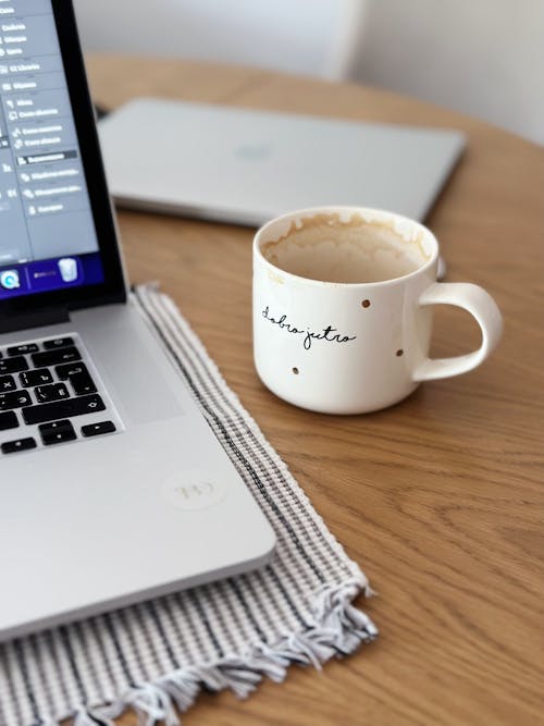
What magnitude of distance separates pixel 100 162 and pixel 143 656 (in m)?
0.36

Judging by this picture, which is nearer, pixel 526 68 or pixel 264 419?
pixel 264 419

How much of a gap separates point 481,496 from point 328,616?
14 cm

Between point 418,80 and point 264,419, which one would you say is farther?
point 418,80

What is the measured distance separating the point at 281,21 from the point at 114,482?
1.72 m

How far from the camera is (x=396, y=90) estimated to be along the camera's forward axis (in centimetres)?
143

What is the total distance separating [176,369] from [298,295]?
0.13m

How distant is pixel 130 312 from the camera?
657mm

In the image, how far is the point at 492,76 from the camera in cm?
133

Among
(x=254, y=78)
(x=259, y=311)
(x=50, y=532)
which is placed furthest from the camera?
(x=254, y=78)

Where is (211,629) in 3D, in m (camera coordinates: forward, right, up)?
(0.43, -0.03, -0.13)

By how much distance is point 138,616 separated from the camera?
0.44m

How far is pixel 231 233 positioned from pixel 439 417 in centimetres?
32

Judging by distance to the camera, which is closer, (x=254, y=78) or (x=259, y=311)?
(x=259, y=311)

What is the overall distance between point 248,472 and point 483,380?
0.20 meters

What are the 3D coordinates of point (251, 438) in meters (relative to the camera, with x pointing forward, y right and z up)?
(0.57, -0.01, -0.05)

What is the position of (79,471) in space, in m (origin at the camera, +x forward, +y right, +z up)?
(0.50, -0.10, -0.06)

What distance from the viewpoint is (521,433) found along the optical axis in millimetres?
584

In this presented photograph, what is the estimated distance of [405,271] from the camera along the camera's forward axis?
62 cm

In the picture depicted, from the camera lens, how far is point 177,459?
1.67ft

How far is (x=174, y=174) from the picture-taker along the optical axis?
34.7 inches

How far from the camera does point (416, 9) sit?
1.34m

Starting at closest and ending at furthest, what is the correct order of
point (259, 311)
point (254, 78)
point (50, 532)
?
point (50, 532), point (259, 311), point (254, 78)
